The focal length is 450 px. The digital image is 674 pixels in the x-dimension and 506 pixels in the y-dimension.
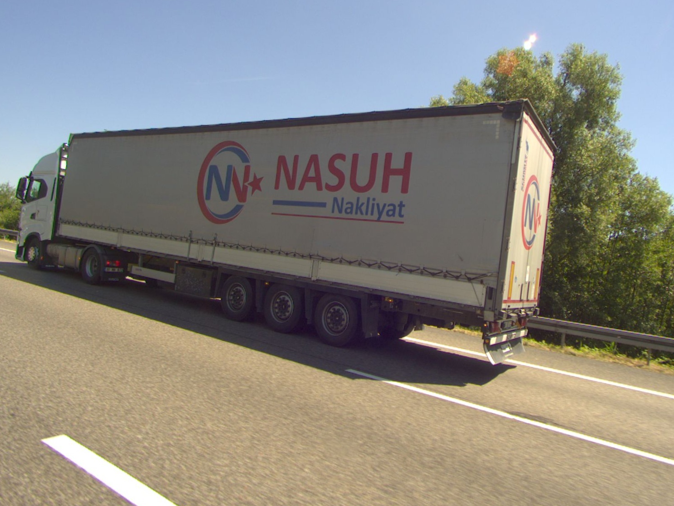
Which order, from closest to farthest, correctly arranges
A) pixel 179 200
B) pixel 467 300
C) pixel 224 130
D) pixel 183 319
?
pixel 467 300 → pixel 183 319 → pixel 224 130 → pixel 179 200

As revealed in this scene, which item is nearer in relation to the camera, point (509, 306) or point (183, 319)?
point (509, 306)

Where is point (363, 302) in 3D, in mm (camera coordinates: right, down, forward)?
(500, 882, 8176)

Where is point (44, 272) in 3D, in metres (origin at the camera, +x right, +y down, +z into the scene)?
(-9.22, 0.60, 15.12)

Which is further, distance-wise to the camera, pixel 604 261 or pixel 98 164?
pixel 604 261

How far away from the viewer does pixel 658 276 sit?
22582mm

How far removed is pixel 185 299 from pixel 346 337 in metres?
5.40

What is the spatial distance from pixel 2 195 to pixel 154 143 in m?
41.7

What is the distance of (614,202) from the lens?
22624 mm

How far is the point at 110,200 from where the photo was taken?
41.8ft

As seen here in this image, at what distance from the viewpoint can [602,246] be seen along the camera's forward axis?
2363 cm

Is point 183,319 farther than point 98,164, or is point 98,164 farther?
point 98,164

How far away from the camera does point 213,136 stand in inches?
410

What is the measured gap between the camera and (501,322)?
21.7 feet

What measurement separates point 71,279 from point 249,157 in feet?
25.7

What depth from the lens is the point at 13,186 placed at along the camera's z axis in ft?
147

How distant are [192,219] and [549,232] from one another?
25.6 feet

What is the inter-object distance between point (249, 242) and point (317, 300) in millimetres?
2048

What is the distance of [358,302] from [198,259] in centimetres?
418

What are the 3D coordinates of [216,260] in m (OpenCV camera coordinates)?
(-2.60, 0.17, 10.01)

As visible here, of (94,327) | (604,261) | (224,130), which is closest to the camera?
(94,327)

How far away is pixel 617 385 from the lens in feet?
24.6

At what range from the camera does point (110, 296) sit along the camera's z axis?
36.5 ft
